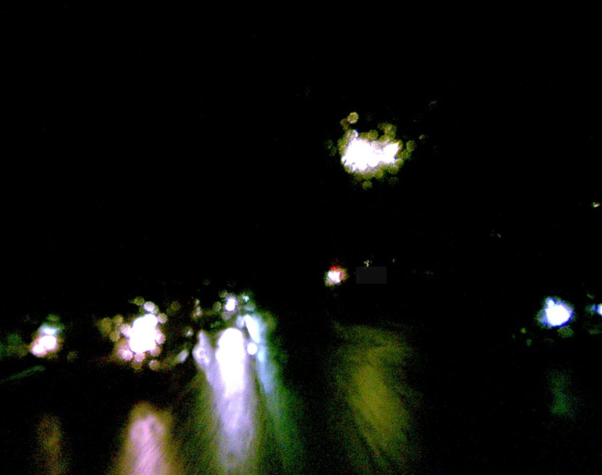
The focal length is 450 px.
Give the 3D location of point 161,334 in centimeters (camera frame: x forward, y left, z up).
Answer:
(743, 236, -163)

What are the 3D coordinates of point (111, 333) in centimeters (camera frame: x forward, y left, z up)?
(663, 288, -144)

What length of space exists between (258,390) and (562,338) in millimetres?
6064

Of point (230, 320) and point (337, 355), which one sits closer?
point (337, 355)

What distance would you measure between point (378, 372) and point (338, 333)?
6.12 metres

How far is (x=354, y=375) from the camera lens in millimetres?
7765

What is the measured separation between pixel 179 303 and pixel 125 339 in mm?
2088

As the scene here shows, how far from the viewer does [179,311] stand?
28.9 feet

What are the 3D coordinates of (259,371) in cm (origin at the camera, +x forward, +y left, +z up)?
(834, 77, -253)

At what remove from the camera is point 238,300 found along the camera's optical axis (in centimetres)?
1716

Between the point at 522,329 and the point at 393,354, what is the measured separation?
258cm

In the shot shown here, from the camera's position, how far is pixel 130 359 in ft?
21.3

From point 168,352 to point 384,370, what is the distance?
390 centimetres

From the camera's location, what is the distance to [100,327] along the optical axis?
674 cm

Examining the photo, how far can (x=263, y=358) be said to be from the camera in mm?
9770

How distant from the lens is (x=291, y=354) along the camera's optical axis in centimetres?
1029

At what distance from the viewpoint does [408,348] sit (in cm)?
1202

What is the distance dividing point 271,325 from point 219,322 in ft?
6.82

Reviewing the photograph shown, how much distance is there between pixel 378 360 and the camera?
9.05 meters
